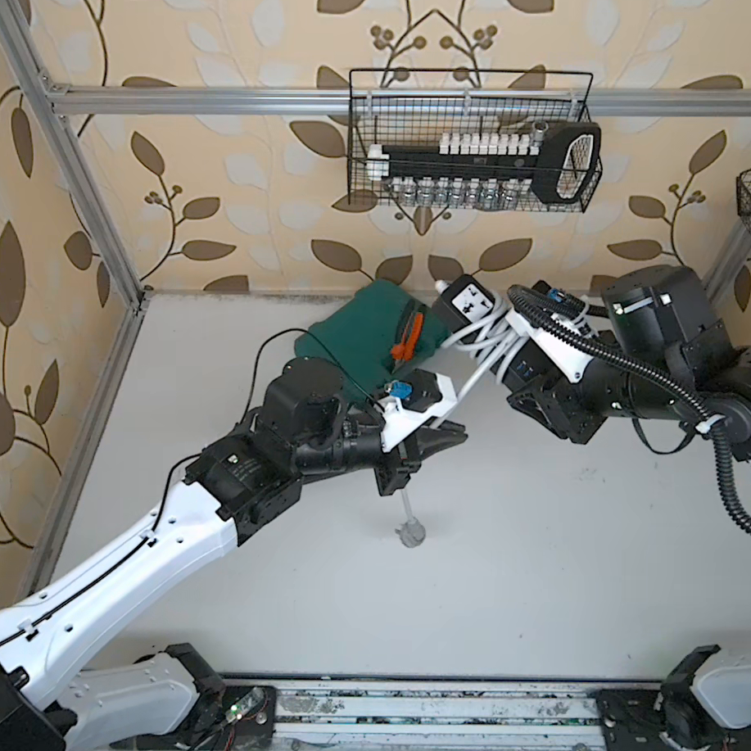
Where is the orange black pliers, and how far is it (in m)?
(402, 354), 1.069 m
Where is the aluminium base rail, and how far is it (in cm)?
(307, 743), 74.0 cm
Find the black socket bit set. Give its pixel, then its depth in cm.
(556, 163), 85.5 cm
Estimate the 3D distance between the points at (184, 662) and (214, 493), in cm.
28.0
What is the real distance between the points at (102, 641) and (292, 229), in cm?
82.7
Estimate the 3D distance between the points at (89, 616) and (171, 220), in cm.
85.2
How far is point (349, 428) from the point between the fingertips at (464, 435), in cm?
14.0
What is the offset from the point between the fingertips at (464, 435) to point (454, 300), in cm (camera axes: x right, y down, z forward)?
-1.6, -14.3, -3.4
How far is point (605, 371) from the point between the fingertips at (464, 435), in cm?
18.4
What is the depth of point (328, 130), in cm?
99.0
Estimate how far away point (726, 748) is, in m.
0.73
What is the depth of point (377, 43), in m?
0.89
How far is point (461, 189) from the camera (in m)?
0.89
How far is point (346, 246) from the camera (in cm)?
118.2
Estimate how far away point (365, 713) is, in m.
0.77
